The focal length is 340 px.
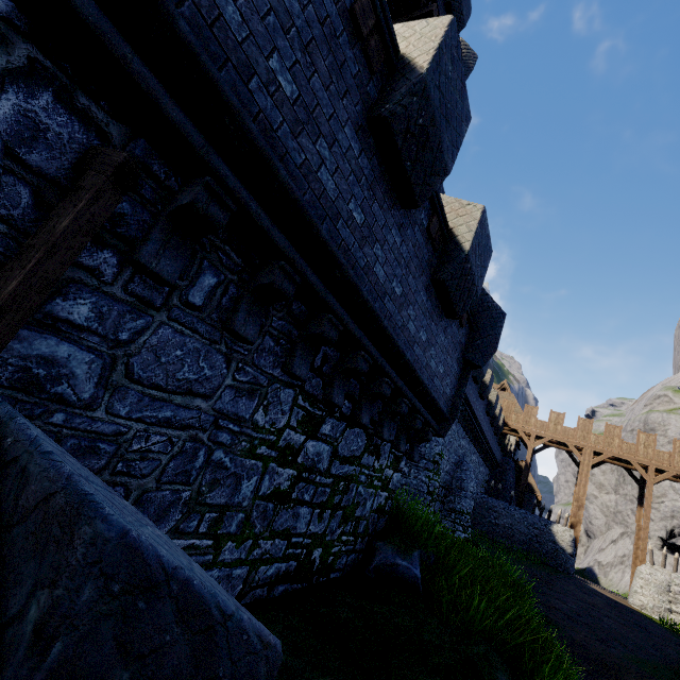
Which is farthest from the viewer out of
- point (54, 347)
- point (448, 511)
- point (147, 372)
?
point (448, 511)

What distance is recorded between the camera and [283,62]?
2844 mm

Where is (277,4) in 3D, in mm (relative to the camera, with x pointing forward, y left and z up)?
(2717, 497, 2679)

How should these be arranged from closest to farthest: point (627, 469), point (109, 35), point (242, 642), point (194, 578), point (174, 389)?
point (194, 578), point (242, 642), point (109, 35), point (174, 389), point (627, 469)

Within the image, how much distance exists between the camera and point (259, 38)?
2635 millimetres

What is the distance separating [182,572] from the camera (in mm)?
1130

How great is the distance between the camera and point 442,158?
4562mm

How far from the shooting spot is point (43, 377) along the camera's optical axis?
2260 millimetres

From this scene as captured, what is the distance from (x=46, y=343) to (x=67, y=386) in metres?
0.33

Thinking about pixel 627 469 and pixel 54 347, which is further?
pixel 627 469

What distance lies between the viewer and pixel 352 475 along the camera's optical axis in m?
5.91

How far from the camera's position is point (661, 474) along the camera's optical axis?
2666 centimetres

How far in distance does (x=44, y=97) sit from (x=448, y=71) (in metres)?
4.27

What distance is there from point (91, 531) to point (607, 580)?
6636 cm

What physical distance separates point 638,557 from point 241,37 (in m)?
38.0

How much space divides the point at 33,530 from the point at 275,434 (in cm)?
322

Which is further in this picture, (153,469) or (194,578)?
(153,469)

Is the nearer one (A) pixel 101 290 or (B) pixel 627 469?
(A) pixel 101 290

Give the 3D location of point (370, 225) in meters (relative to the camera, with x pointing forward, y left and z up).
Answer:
(4.29, -0.38, 1.44)

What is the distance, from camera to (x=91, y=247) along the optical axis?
2.37 meters

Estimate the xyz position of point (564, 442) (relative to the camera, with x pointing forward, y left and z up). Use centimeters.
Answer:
(2914, -1926, -879)

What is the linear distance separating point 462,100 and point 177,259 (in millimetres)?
4522

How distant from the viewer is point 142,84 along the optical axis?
2.11 m
